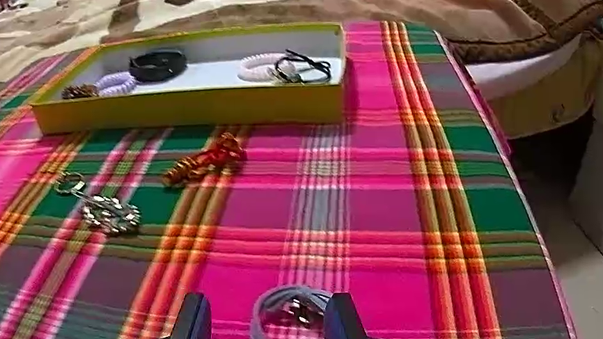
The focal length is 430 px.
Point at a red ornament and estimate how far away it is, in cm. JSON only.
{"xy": [209, 161], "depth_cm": 28.6}
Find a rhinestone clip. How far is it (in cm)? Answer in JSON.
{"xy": [111, 215], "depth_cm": 25.8}
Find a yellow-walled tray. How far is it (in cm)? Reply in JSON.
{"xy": [191, 111], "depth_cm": 33.1}
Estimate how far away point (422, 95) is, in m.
0.339
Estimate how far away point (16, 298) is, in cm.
21.3
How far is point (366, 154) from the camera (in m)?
0.278
